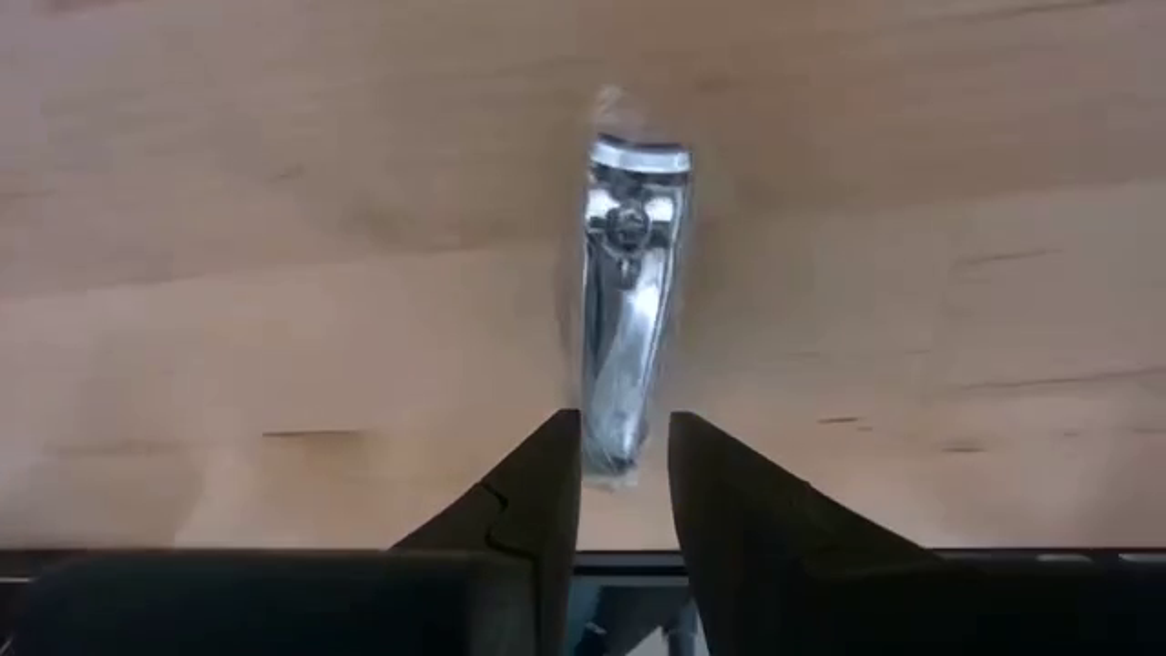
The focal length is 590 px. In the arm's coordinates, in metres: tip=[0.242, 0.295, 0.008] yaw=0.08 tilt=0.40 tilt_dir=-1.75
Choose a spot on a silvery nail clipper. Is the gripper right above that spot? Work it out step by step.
Silvery nail clipper: at (623, 372)
Spot straight below the gripper: (636, 403)
Offset right in the picture ≈ -0.003 m
Offset up in the picture ≈ 0.007 m
Picture right, in the arm's axes = (cos(yaw), sin(yaw)) = (cos(0.08), sin(0.08)) = (0.997, 0.080)
Picture up, in the arm's axes = (-sin(yaw), cos(yaw)) = (-0.080, 0.997)
Move = offset right × picture right + offset up × picture up = -0.003 × (0.997, 0.080) + 0.007 × (-0.080, 0.997) = (-0.004, 0.007) m
Goal = tip + move = (0.242, 0.295) + (-0.004, 0.007) = (0.238, 0.302) m
Distance to move = √((-0.004)² + 0.007²) = 0.008 m
Lined up (within 0.02 m)? 0.008 < 0.02, so yes
